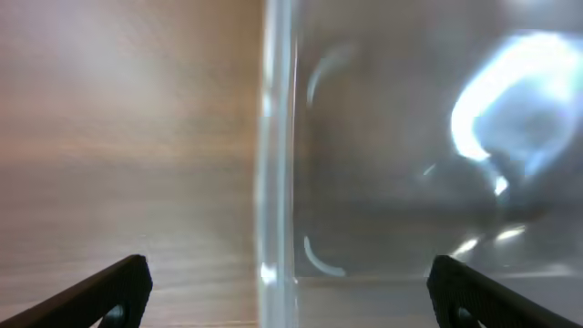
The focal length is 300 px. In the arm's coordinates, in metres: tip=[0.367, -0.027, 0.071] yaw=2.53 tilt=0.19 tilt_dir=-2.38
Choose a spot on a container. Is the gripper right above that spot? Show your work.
Container: pixel (420, 158)
Where the gripper would land: (285, 184)
Gap right in the image: about 0.080 m
Gap up in the image: about 0.015 m
Image right, in the arm's axes = (cos(yaw), sin(yaw)) = (cos(2.53), sin(2.53)) = (-0.819, 0.574)
Image up, in the arm's axes = (-sin(yaw), cos(yaw)) = (-0.574, -0.819)
Move = gap right * image right + gap up * image up = 0.080 * (-0.819, 0.574) + 0.015 * (-0.574, -0.819) = (-0.074, 0.034) m
Target = tip + move = (0.367, -0.027) + (-0.074, 0.034) = (0.293, 0.007) m
Distance to move = sqrt((-0.074)^2 + 0.034^2) = 0.081 m
Lined up (within 0.02 m)? 0.081 >= 0.02, so no
